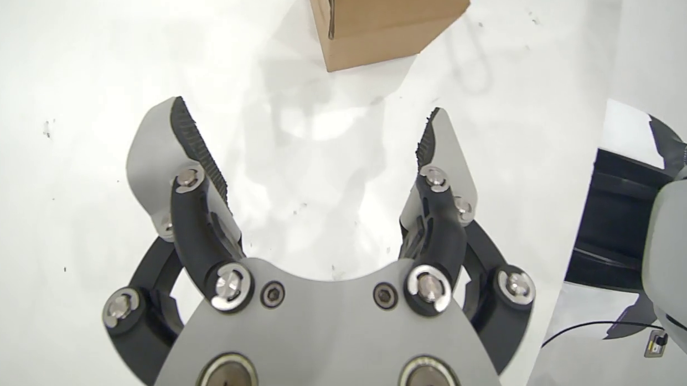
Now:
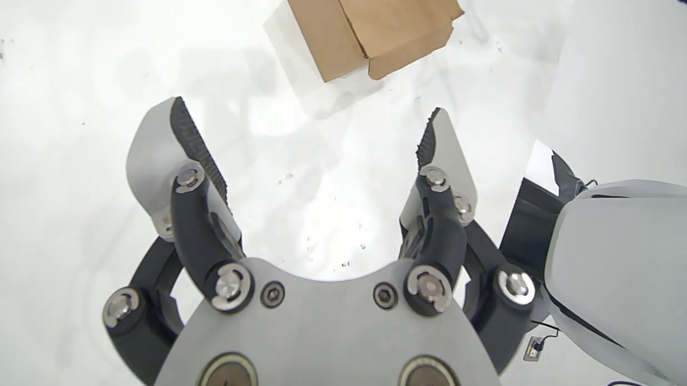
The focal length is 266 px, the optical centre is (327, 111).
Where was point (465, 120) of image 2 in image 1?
[501, 112]
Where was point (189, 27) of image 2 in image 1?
[188, 77]
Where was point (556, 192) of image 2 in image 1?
[659, 164]
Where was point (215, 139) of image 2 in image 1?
[226, 177]
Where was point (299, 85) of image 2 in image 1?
[298, 110]
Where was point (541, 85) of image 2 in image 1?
[599, 51]
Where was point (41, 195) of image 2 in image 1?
[93, 245]
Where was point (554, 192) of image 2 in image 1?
[656, 165]
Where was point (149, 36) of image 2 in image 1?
[156, 93]
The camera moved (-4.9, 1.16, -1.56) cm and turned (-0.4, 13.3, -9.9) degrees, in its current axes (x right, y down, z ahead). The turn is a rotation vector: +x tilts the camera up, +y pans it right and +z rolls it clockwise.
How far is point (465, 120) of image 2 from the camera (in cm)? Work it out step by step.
Same point in image 1: (501, 112)
Lens distortion: small
With the camera's turn undone = (501, 112) rotated by (0.4, -13.3, 9.9) degrees = (421, 132)
Parallax in x = 421 - 465 = -44 px
Pixels from centre = 421 - 327 = 94 px
Depth = (focal length × move right - pixels from centre × move ahead) / parallax = (266 × (-4.9) - 94 × (-1.56)) / (-44) = (-1303.4 - (-146.64)) / (-44) = -1156.76 / (-44) = 26.3 cm
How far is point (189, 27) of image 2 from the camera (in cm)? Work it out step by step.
Same point in image 1: (188, 77)
Lens distortion: small
With the camera's turn undone = (188, 77) rotated by (0.4, -13.3, 9.9) degrees = (107, 36)
Parallax in x = 107 - 189 = -82 px
Pixels from centre = 107 - 327 = -220 px
Depth = (focal length × move right - pixels from centre × move ahead) / parallax = (266 × (-4.9) - (-220) × (-1.56)) / (-82) = (-1303.4 - 343.2) / (-82) = -1646.6 / (-82) = 20.1 cm
